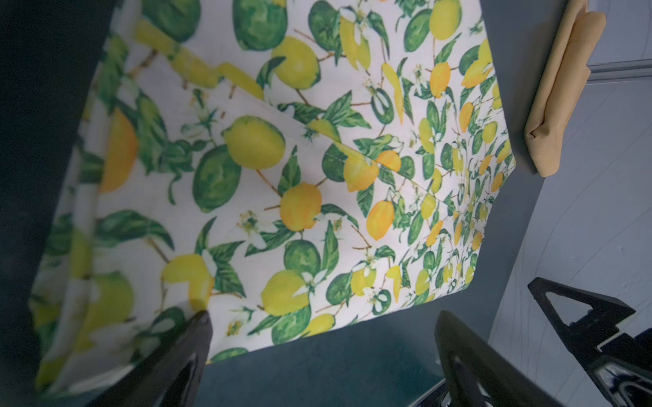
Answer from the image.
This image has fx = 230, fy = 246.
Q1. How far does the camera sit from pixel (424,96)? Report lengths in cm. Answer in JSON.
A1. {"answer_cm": 15.7}

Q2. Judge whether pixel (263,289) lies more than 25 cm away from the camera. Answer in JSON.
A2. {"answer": false}

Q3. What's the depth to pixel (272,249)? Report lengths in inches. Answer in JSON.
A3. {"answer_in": 4.3}

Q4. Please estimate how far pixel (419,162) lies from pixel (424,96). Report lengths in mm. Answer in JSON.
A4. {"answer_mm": 42}

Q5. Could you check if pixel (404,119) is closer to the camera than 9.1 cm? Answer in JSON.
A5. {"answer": false}

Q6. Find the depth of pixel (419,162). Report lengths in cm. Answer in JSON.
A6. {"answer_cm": 16.1}

